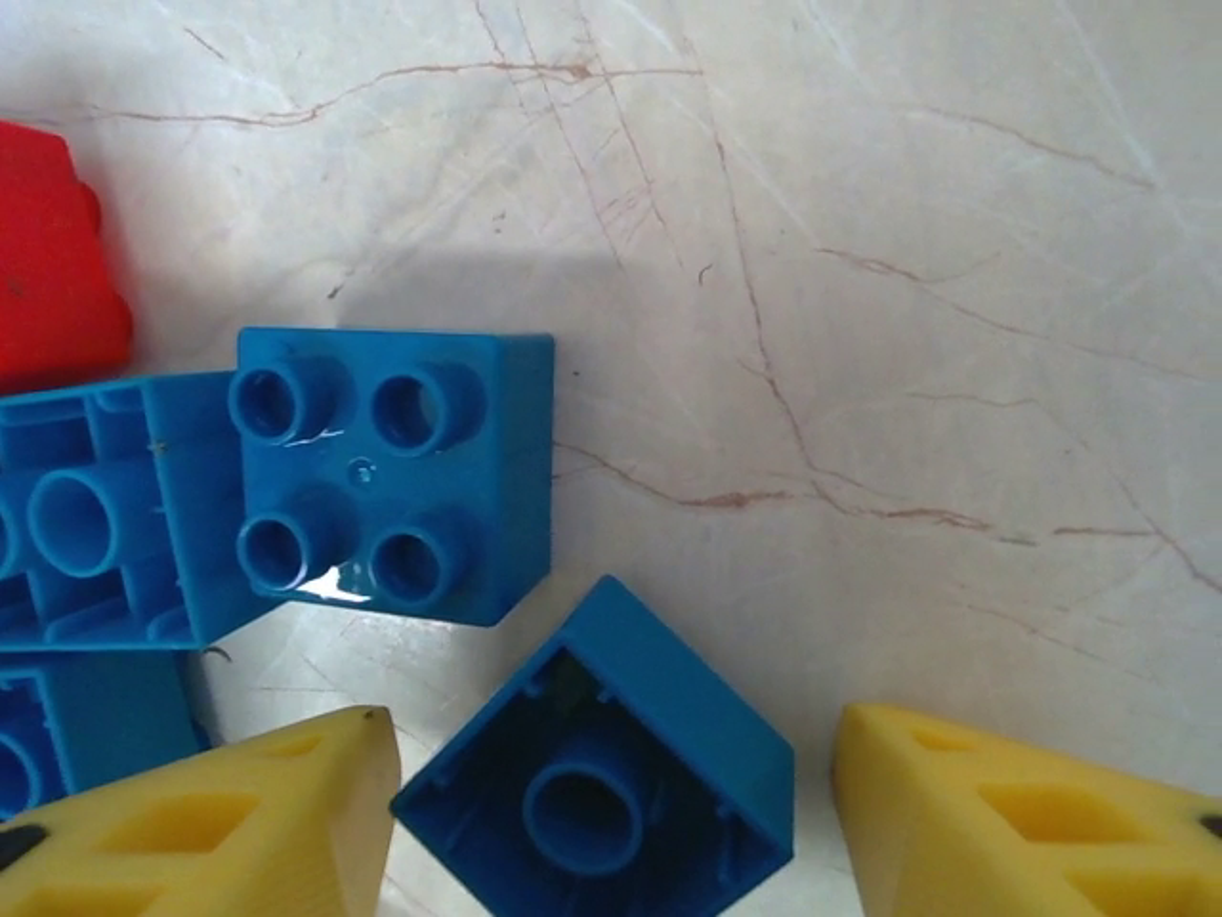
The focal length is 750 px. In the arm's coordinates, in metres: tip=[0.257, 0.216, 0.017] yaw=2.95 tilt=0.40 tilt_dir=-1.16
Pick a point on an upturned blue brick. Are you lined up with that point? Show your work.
Upturned blue brick: pixel (596, 751)
Going straight down, the gripper lands at: (614, 744)
Error right in the picture ≈ 0.002 m
Error up in the picture ≈ 0.007 m
Picture right, in the arm's axes = (cos(yaw), sin(yaw)) = (cos(2.95), sin(2.95)) = (-0.982, 0.190)
Picture up, in the arm's axes = (-sin(yaw), cos(yaw)) = (-0.190, -0.982)
Move = error right * picture right + error up * picture up = 0.002 * (-0.982, 0.190) + 0.007 * (-0.190, -0.982) = (-0.003, -0.006) m
Goal = tip + move = (0.257, 0.216) + (-0.003, -0.006) = (0.254, 0.210) m
Distance to move = sqrt((-0.003)^2 + (-0.006)^2) = 0.007 m
Lined up (within 0.02 m)? 0.007 < 0.02, so yes
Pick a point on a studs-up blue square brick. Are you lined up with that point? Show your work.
Studs-up blue square brick: pixel (392, 476)
Going straight down, the gripper lands at: (614, 744)
Error right in the picture ≈ -0.020 m
Error up in the picture ≈ 0.035 m
Picture right, in the arm's axes = (cos(yaw), sin(yaw)) = (cos(2.95), sin(2.95)) = (-0.982, 0.190)
Picture up, in the arm's axes = (-sin(yaw), cos(yaw)) = (-0.190, -0.982)
Move = error right * picture right + error up * picture up = -0.020 * (-0.982, 0.190) + 0.035 * (-0.190, -0.982) = (0.013, -0.038) m
Goal = tip + move = (0.257, 0.216) + (0.013, -0.038) = (0.270, 0.178) m
Distance to move = sqrt(0.013^2 + (-0.038)^2) = 0.040 m
Lined up (within 0.02 m)? 0.040 >= 0.02, so no
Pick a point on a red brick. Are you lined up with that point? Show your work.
Red brick: pixel (54, 258)
Going straight down, the gripper lands at: (614, 744)
Error right in the picture ≈ -0.071 m
Error up in the picture ≈ 0.062 m
Picture right, in the arm's axes = (cos(yaw), sin(yaw)) = (cos(2.95), sin(2.95)) = (-0.982, 0.190)
Picture up, in the arm's axes = (-sin(yaw), cos(yaw)) = (-0.190, -0.982)
Move = error right * picture right + error up * picture up = -0.071 * (-0.982, 0.190) + 0.062 * (-0.190, -0.982) = (0.058, -0.074) m
Goal = tip + move = (0.257, 0.216) + (0.058, -0.074) = (0.315, 0.142) m
Distance to move = sqrt(0.058^2 + (-0.074)^2) = 0.094 m
Lined up (within 0.02 m)? 0.094 >= 0.02, so no
